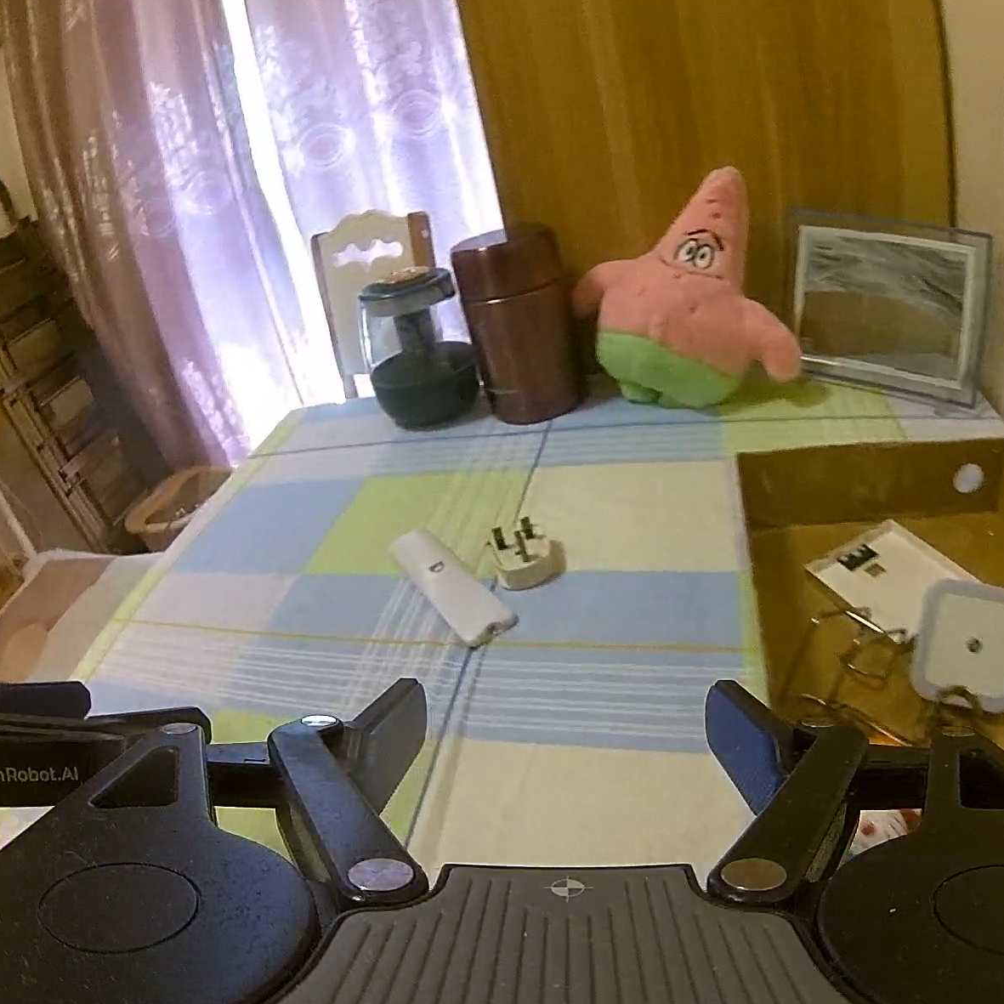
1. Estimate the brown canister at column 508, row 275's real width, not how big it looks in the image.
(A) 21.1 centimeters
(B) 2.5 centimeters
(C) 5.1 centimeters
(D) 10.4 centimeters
(D)
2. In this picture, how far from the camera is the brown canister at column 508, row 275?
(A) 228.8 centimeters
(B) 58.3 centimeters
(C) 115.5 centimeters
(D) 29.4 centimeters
(B)
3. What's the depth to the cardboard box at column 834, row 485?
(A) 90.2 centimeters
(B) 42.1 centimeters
(B)
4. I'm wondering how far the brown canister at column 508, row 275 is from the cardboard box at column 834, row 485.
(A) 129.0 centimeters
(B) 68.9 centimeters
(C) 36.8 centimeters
(C)
